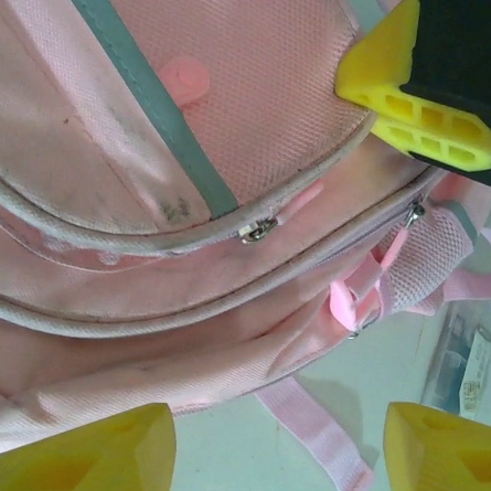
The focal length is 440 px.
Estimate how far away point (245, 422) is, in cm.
24.2
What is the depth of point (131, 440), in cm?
7.4
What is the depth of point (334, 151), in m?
0.156
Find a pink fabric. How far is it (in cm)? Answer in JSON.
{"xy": [297, 411], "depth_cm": 26.0}
